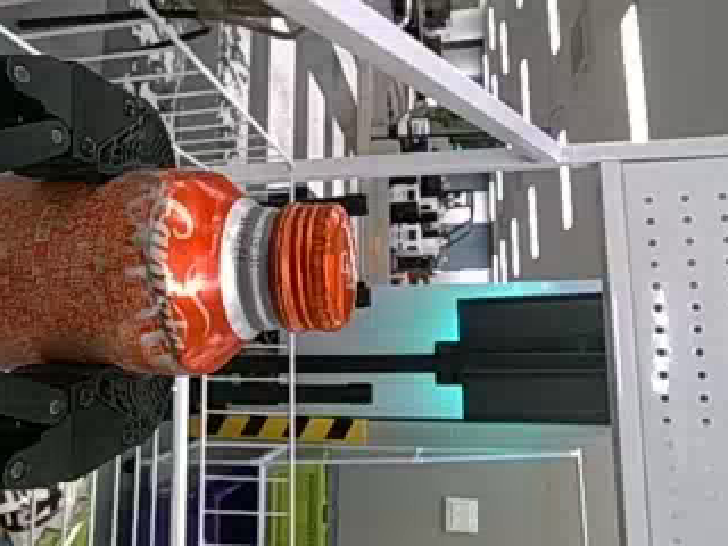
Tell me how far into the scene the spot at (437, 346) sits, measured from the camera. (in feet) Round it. 4 feet.
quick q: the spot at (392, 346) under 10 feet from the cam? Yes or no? Yes.
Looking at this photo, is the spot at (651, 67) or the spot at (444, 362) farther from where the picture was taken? The spot at (651, 67).
